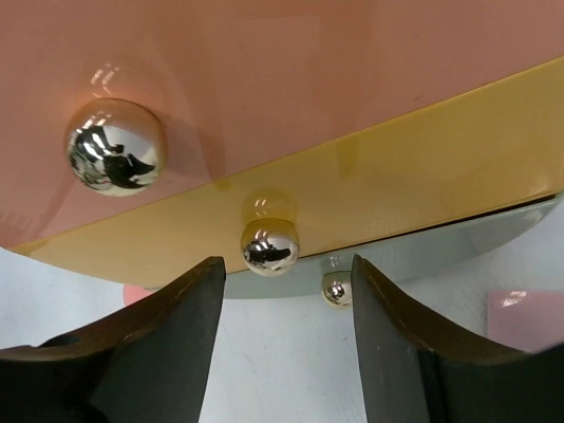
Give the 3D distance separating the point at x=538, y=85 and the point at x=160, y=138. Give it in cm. 9.2 centimeters
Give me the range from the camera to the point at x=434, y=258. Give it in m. 0.197 meters
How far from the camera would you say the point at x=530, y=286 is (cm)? 22.4 centimeters
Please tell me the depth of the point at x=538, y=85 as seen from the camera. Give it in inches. 3.7 inches
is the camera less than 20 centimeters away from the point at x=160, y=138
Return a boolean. true
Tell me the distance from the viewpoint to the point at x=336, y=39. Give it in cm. 8.8 centimeters
